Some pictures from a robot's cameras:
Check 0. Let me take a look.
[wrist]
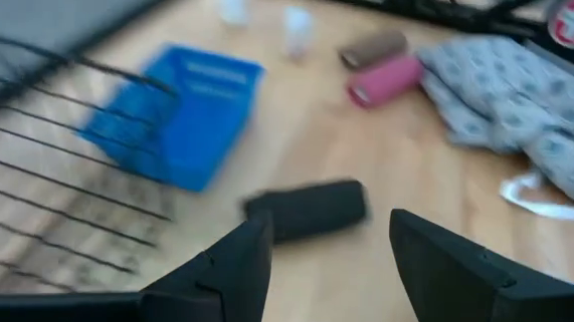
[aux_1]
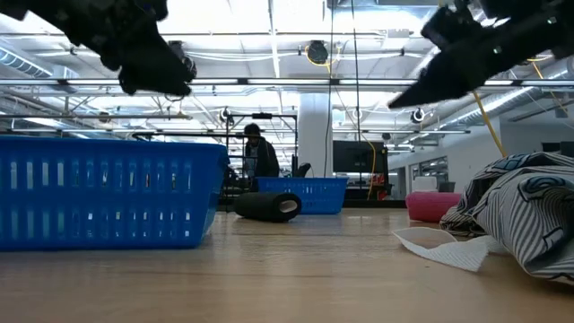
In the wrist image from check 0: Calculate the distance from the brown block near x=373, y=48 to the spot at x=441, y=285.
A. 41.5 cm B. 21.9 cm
A.
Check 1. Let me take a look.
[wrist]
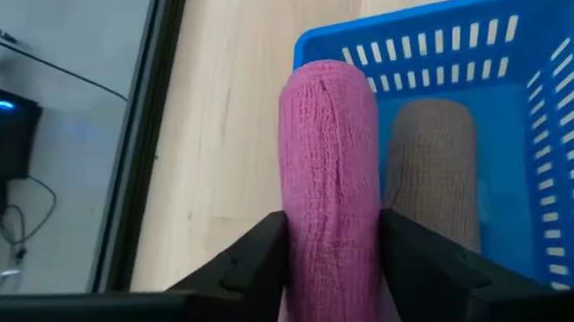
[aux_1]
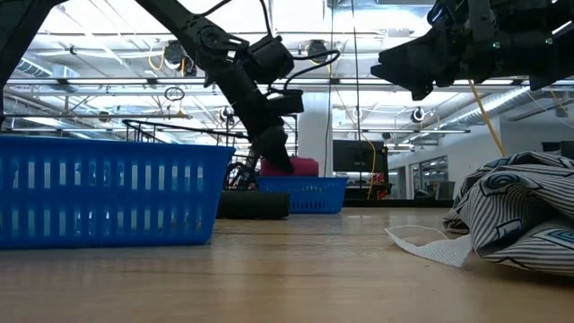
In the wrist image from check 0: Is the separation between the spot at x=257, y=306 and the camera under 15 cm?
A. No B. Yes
B.
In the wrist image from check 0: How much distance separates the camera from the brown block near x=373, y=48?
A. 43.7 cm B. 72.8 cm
A.
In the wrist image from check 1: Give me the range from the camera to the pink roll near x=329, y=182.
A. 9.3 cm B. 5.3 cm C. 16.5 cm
A.
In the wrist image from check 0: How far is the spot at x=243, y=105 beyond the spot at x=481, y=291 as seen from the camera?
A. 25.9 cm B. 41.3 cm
A.
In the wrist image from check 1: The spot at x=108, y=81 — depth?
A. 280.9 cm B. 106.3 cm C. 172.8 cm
C.
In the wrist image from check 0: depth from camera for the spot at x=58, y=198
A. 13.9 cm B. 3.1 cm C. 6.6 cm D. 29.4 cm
D.
